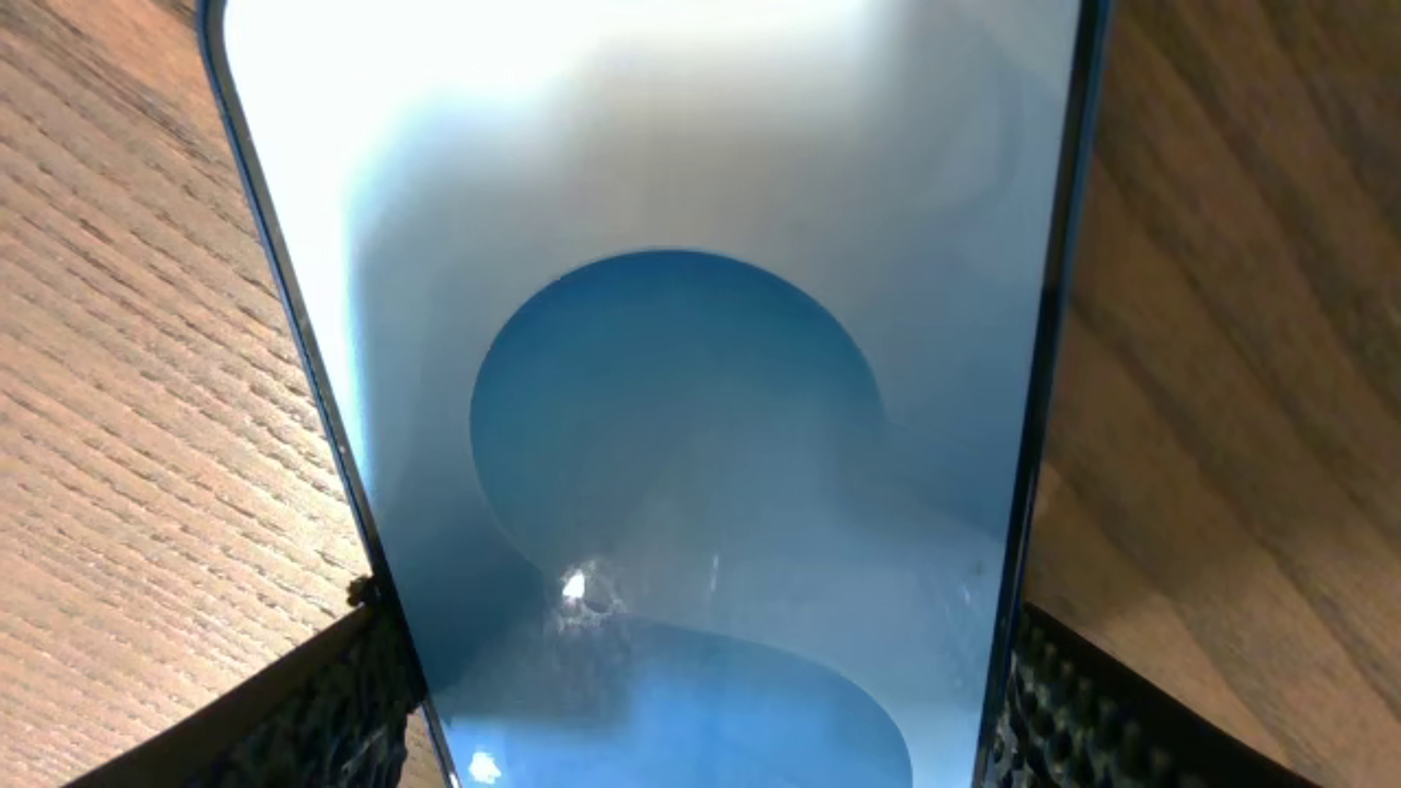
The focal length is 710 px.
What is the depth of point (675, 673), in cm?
8.9
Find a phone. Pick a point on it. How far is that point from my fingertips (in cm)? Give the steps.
Where the fingertips would meet: pixel (698, 646), depth ≈ 9.5 cm
Phone: pixel (668, 228), depth ≈ 6.8 cm
Ahead = object depth − fingertip depth = 6.8 − 9.5 = -2.7 cm
Right of the fingertips ≈ -0.3 cm
Down from the fingertips ≈ -5.0 cm
Straight-line distance = √(ahead² + right² + down²) = √((-2.7)² + (-0.3)² + (-5.0)²) = 5.7 cm
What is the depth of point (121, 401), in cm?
8.7
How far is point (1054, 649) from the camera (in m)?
0.08
